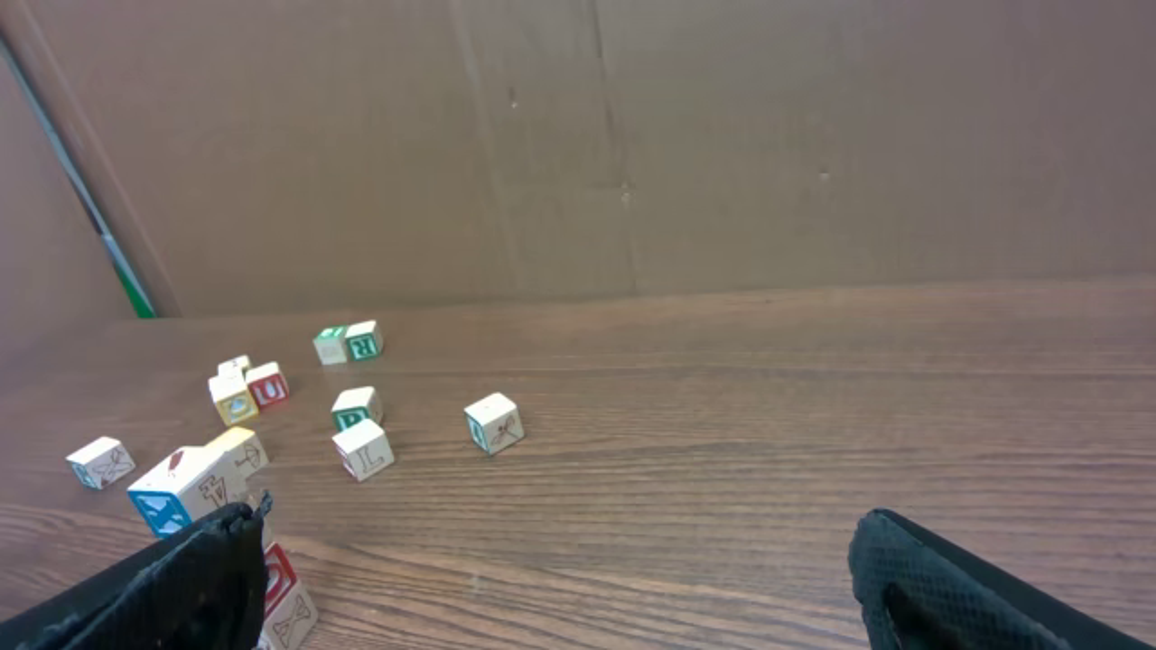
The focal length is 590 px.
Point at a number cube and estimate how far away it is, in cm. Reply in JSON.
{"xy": [358, 405], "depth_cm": 47.6}
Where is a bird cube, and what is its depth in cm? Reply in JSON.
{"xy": [102, 463], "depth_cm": 48.3}
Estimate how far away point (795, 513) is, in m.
0.330
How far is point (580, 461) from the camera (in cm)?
40.7
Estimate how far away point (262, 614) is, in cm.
9.6
